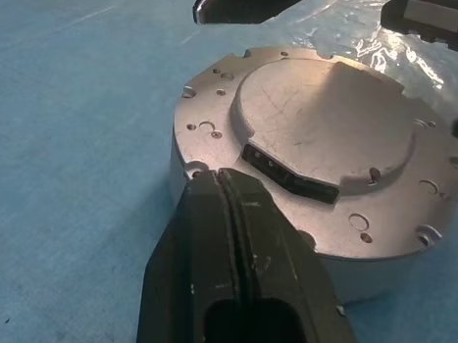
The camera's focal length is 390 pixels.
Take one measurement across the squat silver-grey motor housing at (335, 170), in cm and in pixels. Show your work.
True size: about 9.2 cm
Edges: (189, 82), (442, 235)
Size in pixels = sqrt((442 - 189)^2 + (235 - 82)^2) = 296 px
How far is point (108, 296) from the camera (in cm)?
12.5
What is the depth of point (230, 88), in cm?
14.2
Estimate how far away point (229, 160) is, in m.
0.117
